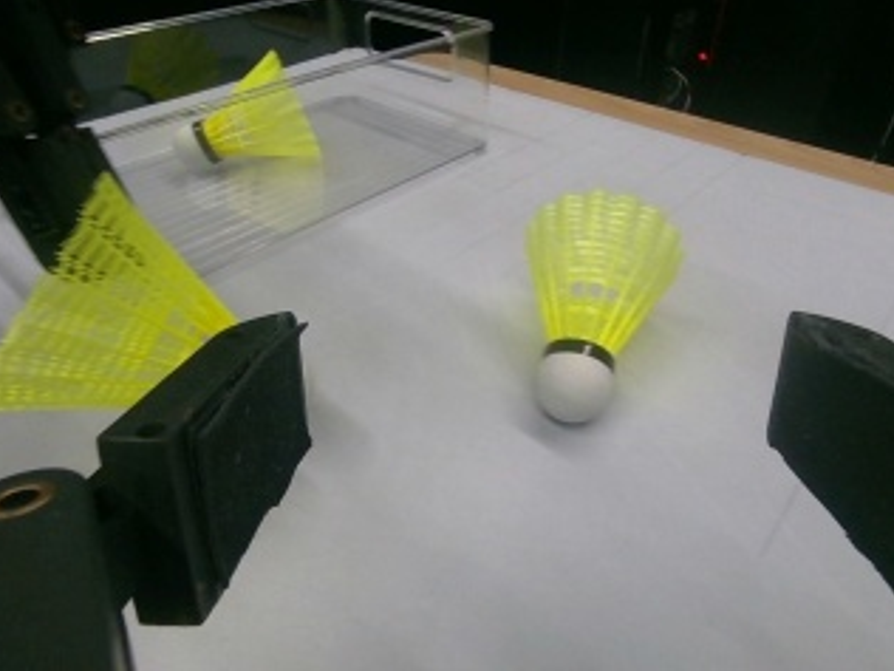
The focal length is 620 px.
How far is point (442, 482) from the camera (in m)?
0.20
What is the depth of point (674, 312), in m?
0.27
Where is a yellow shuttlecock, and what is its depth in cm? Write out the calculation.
Location: (604, 239)
Edges: (538, 371), (631, 196)
Apparent span = √((631 − 538)² + (371 − 196)²) = 198 px
True span ≈ 7.4 cm
Depth = focal length × true span / apparent span = 620 × 7.4 / 198 = 23.2 cm
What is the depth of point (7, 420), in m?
0.22
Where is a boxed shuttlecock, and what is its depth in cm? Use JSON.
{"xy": [292, 103], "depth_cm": 28.4}
